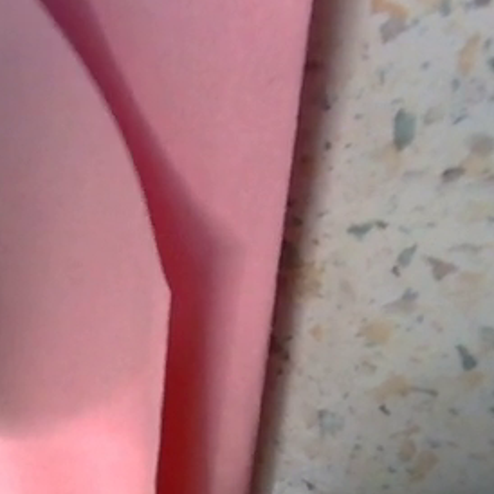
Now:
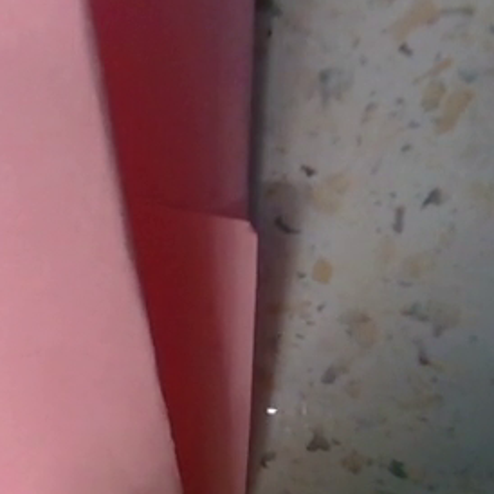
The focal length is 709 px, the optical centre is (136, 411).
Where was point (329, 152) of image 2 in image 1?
[316, 477]
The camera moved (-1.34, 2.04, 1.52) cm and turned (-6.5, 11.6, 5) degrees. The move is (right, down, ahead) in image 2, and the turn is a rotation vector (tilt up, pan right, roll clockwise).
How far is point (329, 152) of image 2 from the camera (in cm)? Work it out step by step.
In image 1: (316, 477)
Lens distortion: small
Without the rotation = (316, 477) rotated by (6.5, -11.6, -5) degrees = (170, 386)
Parallax in y = 386 - 152 = 234 px
Pixels from centre = 386 - 411 = -25 px
Depth = (focal length * move down - pixels from centre * move ahead) / parallax = (709 * 2.04 - (-25) * 1.52) / 234 = (1446.36 - (-38)) / 234 = 1484.36 / 234 = 6.3 cm
